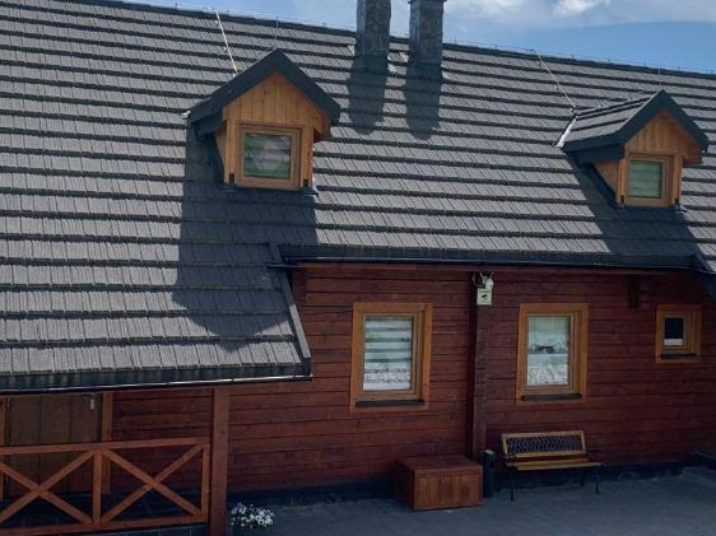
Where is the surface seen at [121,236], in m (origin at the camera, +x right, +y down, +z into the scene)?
(-2.38, -0.32, 9.78)

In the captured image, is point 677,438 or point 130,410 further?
point 677,438

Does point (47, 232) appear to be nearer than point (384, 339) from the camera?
Yes

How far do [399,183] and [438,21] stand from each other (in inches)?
156

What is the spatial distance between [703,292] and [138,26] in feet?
27.7

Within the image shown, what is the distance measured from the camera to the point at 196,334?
9.00m

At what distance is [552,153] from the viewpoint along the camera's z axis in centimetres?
1324

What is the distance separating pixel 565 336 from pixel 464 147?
2898 mm

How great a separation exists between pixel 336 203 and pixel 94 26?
14.3ft

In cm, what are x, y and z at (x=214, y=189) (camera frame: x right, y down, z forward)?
(-161, -89, 1086)

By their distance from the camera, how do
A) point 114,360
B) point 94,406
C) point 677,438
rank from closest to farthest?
1. point 114,360
2. point 94,406
3. point 677,438

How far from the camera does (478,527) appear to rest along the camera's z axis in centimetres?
1009

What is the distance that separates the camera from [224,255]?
1001 cm

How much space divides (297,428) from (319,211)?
8.15 ft

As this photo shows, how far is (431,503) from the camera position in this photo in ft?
35.0

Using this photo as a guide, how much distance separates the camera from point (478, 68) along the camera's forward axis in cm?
1472

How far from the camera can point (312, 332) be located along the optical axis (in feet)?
35.7

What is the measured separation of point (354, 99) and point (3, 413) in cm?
608

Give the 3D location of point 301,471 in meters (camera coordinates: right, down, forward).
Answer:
(-0.64, 2.33, 10.89)

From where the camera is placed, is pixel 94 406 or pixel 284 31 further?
pixel 284 31

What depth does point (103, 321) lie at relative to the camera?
8843 mm

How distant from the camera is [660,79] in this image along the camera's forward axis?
629 inches

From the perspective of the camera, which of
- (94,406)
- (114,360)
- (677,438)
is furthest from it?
(677,438)
